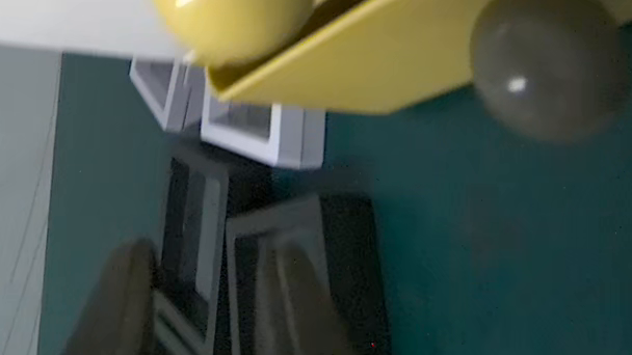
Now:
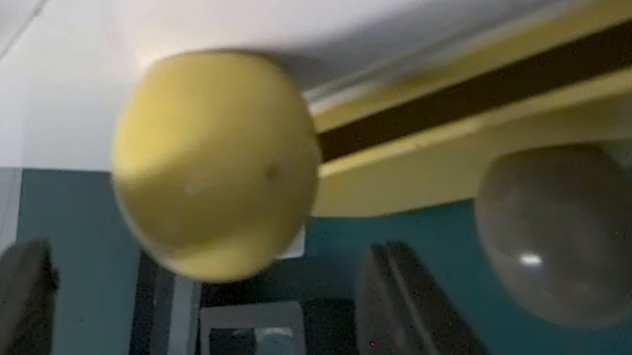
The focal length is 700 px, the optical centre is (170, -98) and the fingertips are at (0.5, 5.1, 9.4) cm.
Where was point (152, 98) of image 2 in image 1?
out of view
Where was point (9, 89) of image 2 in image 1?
out of view
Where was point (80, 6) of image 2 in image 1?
out of view
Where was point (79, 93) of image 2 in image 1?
out of view
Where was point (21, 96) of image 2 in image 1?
out of view
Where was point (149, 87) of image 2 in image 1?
out of view
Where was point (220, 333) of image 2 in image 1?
[244, 240]
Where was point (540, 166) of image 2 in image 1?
[528, 2]
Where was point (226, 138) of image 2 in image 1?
out of view
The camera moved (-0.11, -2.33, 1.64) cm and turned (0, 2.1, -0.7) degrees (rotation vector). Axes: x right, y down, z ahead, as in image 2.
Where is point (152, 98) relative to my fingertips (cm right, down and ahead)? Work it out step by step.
Match in image 1: out of view, so can't triangulate
Depth by eye ≈ 9.2 cm
Right of the camera ≈ -0.2 cm
Down from the camera ≈ 2.4 cm
From the fingertips = (right, down, depth) - fingertips = (-0.2, 2.4, 9.2) - (0.5, 5.1, 9.4) = (-0.7, -2.7, -0.2) cm
Between the fingers? no
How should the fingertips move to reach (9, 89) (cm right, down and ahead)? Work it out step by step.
Match in image 1: out of view, so can't triangulate
Depth by eye ≈ 11.1 cm
Right of the camera ≈ -2.6 cm
Down from the camera ≈ 2.8 cm
From the fingertips = (right, down, depth) - fingertips = (-2.6, 2.8, 11.1) - (0.5, 5.1, 9.4) = (-3.1, -2.3, 1.7) cm
Between the fingers? no
